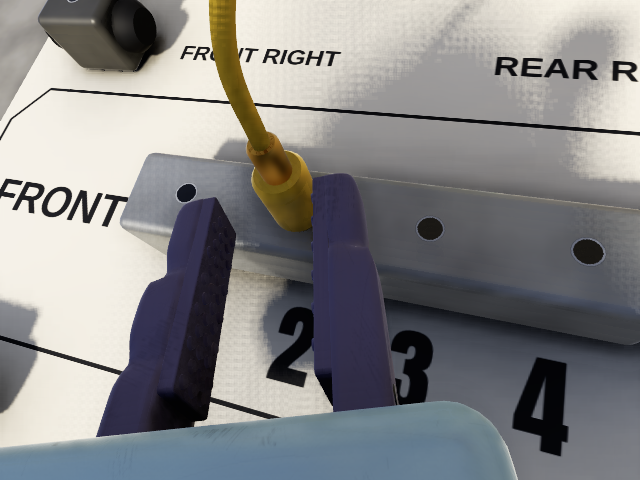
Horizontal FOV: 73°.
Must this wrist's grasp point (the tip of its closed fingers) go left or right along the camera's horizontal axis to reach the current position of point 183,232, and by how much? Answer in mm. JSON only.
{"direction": "left", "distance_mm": 34}

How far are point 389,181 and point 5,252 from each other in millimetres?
194

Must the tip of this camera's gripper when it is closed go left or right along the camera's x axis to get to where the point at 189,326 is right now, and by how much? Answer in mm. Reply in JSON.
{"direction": "left", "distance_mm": 26}

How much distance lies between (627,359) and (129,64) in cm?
26.3

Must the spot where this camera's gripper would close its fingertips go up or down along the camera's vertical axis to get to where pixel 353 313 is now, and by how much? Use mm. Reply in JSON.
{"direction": "down", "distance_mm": 25}

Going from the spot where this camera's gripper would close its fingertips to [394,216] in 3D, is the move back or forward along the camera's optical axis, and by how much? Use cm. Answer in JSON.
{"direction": "forward", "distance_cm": 2.0}

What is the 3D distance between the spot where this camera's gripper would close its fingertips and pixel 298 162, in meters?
0.014

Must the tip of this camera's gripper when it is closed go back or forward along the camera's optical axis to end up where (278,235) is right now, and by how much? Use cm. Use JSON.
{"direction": "forward", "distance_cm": 2.6}

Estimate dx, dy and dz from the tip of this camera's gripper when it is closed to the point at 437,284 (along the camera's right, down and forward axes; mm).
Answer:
(37, 25, 11)

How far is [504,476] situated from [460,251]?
87 mm

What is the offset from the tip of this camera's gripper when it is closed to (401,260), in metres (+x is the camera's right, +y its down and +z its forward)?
(0.026, 0.017, 0.014)

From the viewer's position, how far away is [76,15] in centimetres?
21.2

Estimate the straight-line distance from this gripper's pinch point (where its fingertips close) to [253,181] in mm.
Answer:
21

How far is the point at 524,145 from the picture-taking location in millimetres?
177

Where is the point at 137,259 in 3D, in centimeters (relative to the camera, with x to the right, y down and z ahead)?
(-8.3, 0.9, 19.5)

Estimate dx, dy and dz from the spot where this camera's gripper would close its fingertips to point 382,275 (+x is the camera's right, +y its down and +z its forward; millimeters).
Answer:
(21, 22, 16)

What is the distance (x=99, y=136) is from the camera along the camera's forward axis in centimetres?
22.8

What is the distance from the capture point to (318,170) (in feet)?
0.632

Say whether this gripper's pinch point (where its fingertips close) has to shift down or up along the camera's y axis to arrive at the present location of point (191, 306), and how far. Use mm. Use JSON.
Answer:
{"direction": "down", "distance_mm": 25}

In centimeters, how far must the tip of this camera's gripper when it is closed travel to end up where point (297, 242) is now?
2.7
